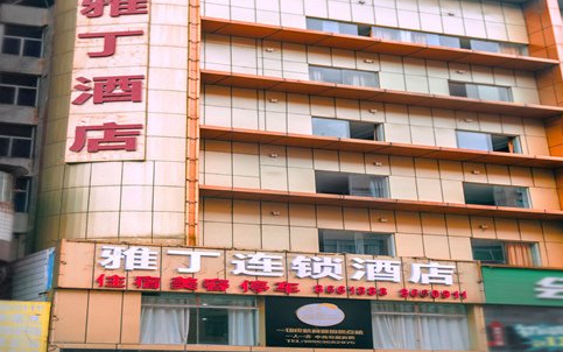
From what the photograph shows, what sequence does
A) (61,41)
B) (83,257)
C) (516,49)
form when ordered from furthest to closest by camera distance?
(516,49) → (61,41) → (83,257)

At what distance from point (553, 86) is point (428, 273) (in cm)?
1418

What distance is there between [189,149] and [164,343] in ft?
27.5

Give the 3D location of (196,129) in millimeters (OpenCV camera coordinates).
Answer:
(-3700, -1989, 29828)

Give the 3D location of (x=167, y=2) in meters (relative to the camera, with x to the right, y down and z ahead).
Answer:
(-5.26, -7.96, 31.95)

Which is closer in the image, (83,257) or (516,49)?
(83,257)

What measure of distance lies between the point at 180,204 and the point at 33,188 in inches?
287

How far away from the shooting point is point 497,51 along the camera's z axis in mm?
37661

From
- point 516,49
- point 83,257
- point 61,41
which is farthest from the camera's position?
point 516,49

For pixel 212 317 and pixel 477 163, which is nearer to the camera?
pixel 212 317

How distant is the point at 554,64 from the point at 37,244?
90.6 feet

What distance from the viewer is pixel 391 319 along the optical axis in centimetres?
2879

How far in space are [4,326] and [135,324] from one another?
4598 millimetres

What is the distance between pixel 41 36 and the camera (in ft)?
112

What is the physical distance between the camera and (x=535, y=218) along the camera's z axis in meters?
34.0

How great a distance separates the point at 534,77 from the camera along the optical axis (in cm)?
3775

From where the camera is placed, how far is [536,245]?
33.7 m

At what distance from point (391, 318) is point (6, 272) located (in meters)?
16.5

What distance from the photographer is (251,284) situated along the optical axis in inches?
1068

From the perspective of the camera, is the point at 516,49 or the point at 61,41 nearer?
the point at 61,41

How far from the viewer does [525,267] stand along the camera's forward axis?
29835 millimetres

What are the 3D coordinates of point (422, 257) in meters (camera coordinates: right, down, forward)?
(6.48, 3.72, 30.80)

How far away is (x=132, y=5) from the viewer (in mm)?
31673
